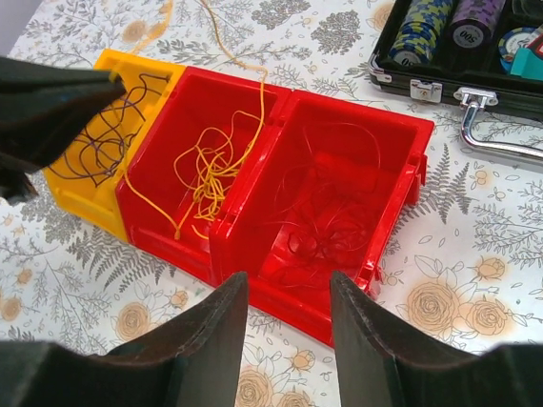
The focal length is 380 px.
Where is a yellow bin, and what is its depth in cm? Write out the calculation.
Position in the image: (83, 180)
Edges: (82, 217), (136, 56)
Apparent size = √((136 − 82)² + (217 − 56)²) = 170 px
True size ≈ 18.0 cm
Depth = focal length × true size ÷ apparent size = 380 × 18.0 ÷ 170 = 40.2 cm
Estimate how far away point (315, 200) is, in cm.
36.1
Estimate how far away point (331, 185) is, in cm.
36.1
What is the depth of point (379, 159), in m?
0.33
